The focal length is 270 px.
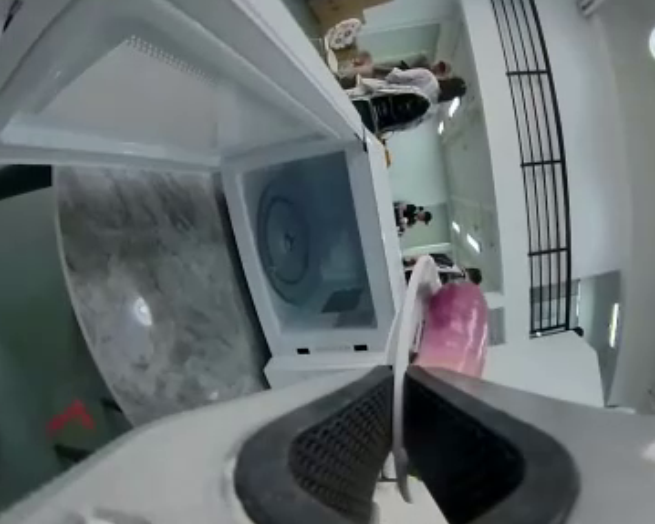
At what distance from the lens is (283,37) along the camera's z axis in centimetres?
12.7

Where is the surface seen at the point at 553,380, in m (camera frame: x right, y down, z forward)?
(3.081, 1.817, 2.927)

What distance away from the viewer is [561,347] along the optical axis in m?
3.35

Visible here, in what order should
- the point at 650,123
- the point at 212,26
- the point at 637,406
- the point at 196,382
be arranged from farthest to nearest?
the point at 637,406
the point at 650,123
the point at 196,382
the point at 212,26

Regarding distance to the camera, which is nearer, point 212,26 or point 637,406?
point 212,26

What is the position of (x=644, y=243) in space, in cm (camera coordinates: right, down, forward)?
(547.2, -19.3, 280.3)

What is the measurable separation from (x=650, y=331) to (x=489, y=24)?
653.0 cm

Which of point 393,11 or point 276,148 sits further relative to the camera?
point 393,11

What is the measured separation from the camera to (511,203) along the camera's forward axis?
3.67 meters

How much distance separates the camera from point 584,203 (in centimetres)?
327.6

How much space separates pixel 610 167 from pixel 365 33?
5441 millimetres

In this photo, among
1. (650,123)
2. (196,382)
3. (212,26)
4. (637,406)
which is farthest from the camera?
(637,406)

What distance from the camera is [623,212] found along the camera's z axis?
9.988ft

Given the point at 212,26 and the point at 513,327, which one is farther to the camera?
the point at 513,327

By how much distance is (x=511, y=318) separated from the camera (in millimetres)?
4092

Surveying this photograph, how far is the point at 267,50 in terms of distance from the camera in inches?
5.12

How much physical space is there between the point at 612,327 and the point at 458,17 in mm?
6872

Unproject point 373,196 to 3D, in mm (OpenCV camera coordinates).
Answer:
(60, -90, 367)

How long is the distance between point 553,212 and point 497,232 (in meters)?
1.07

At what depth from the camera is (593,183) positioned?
3137mm

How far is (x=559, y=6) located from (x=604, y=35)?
1036 millimetres

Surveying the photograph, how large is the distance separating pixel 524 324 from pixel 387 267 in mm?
5098

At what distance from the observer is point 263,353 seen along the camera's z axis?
0.51 meters
